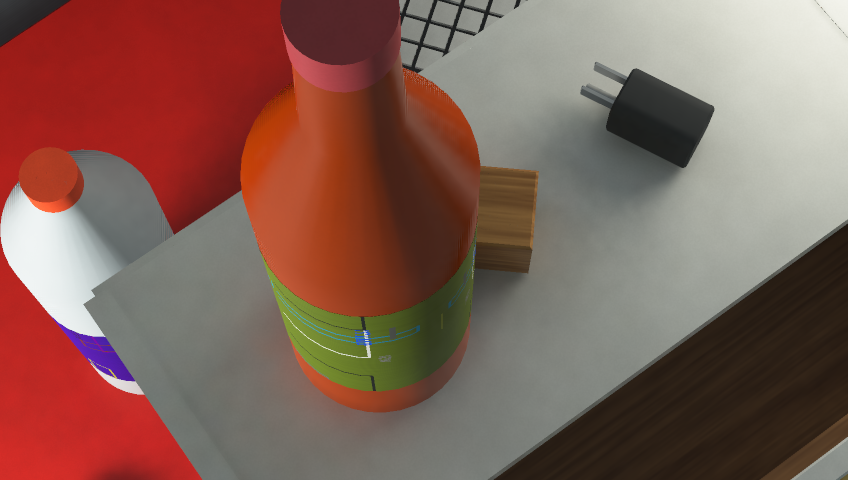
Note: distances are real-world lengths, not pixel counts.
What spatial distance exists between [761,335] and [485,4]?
0.46 meters

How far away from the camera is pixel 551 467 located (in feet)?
2.57

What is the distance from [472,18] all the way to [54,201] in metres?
0.44

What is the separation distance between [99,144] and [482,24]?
286mm

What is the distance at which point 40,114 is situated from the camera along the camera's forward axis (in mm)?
1189

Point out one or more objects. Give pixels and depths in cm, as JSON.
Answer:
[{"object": "charger", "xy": [653, 114], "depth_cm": 70.0}]

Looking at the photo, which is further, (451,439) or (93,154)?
(93,154)

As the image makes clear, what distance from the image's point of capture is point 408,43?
118.5 cm

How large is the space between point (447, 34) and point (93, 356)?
34.7 cm

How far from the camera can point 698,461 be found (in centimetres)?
78.3

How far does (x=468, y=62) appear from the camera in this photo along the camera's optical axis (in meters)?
0.74

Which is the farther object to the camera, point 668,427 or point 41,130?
point 41,130

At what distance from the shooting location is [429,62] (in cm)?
118.0

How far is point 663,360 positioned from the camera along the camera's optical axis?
0.80 metres

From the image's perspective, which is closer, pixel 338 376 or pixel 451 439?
pixel 338 376

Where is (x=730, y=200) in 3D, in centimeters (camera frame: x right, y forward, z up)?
(13.2, 71.8, 1.7)

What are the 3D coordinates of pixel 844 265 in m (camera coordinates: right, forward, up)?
(0.206, 0.812, -0.012)

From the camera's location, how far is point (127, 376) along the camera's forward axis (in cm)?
107.4
